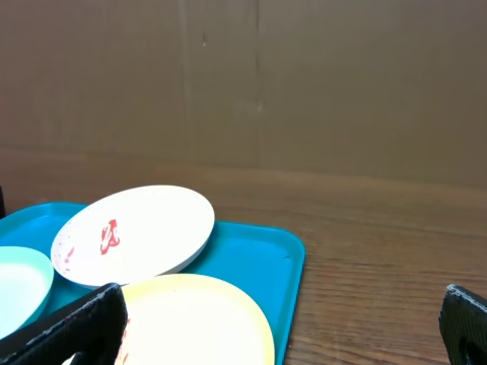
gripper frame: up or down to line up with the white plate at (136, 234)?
down
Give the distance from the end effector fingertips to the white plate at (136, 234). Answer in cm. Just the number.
37.1
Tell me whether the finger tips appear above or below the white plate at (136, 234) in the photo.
below
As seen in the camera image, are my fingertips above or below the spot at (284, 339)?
above
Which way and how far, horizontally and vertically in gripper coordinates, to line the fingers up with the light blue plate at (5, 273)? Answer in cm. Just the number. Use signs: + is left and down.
30.5, 17.0
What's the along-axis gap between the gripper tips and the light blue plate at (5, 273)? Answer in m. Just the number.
0.210
